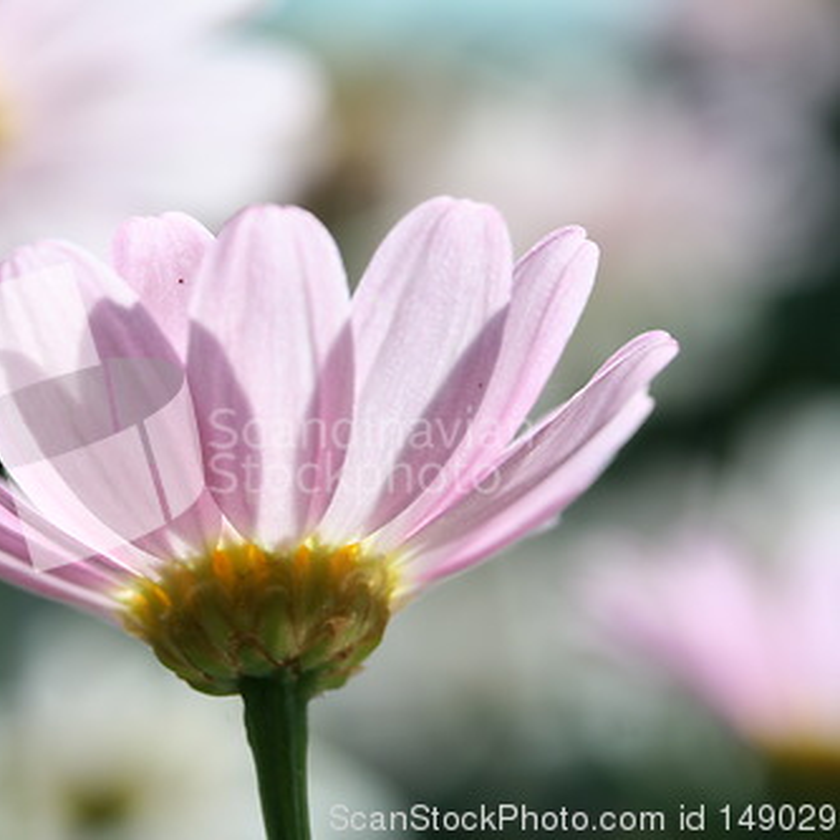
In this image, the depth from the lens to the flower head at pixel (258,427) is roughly 6 in.
